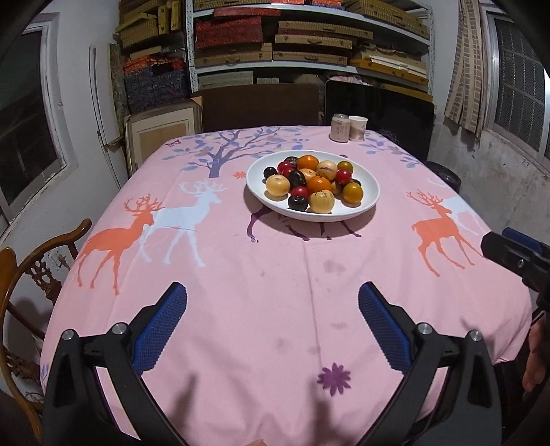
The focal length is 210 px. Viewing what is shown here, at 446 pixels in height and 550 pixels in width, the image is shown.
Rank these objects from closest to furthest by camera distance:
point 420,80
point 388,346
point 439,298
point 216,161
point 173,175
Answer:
1. point 388,346
2. point 439,298
3. point 173,175
4. point 216,161
5. point 420,80

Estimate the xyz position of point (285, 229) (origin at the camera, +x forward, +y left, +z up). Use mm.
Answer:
(329, -20, -4)

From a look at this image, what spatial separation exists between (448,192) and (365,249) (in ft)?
1.164

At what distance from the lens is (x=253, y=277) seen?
0.261m

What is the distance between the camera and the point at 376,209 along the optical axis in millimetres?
364

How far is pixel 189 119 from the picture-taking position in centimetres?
126.2

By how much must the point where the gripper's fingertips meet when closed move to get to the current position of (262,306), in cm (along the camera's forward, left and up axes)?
(9.9, 1.1, -5.7)

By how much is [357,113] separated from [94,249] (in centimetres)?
158.6

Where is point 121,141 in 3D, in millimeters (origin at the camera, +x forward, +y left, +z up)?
(1278, 1208, 683)

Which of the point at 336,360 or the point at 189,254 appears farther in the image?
the point at 189,254

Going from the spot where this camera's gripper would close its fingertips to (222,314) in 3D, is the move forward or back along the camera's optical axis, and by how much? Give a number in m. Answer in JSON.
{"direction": "forward", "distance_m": 0.089}

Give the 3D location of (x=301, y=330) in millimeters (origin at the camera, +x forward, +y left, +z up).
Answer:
(204, -31, -111)

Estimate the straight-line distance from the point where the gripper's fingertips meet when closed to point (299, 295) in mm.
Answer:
122

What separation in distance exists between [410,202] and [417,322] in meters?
0.281

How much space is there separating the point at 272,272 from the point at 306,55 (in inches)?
59.00

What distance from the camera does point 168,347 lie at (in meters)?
0.180

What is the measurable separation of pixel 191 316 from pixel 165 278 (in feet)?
0.232

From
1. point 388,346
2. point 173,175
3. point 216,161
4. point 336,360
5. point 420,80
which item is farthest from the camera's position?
point 420,80

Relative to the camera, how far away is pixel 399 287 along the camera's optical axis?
0.774ft

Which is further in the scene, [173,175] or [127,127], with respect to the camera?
[127,127]

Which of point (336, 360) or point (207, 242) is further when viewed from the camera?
point (207, 242)

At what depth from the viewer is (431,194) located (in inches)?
15.95

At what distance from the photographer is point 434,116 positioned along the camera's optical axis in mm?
1213

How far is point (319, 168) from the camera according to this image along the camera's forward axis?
0.368 meters

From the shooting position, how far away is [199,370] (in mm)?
165

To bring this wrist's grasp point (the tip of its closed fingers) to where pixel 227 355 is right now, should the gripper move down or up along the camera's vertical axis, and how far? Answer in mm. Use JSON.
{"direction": "down", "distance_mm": 96}

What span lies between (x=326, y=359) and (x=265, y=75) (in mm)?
1609
